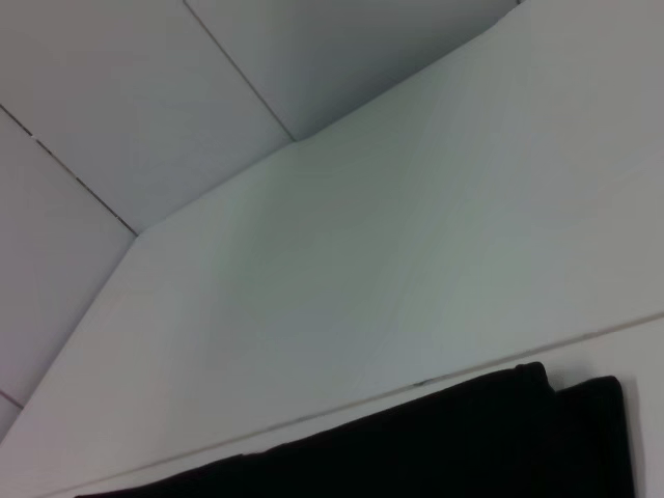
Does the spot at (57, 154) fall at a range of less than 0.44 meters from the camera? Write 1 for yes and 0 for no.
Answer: 0
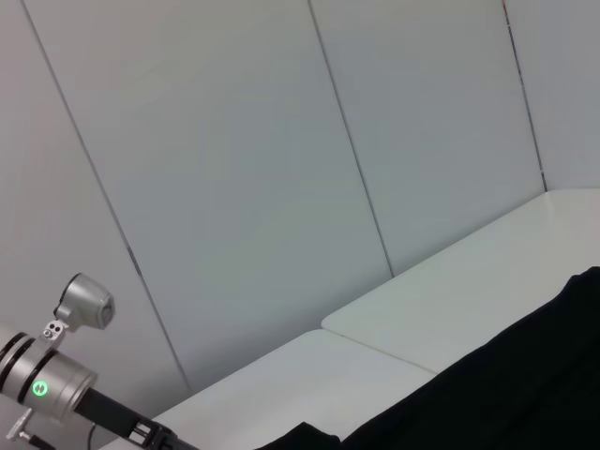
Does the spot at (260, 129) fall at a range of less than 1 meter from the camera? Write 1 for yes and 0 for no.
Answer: 1
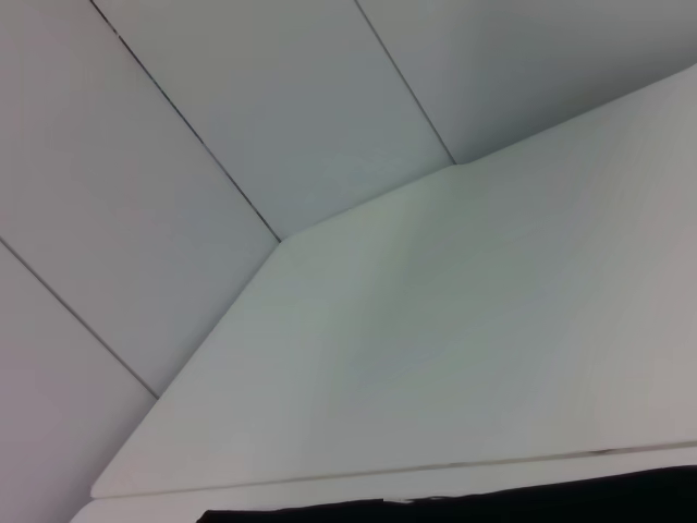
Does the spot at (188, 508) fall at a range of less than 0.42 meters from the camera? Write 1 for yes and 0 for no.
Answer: 0
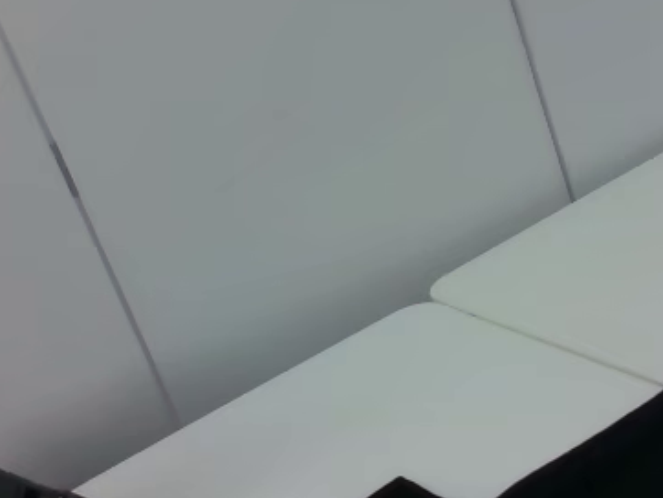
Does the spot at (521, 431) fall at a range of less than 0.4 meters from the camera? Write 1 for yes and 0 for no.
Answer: 0
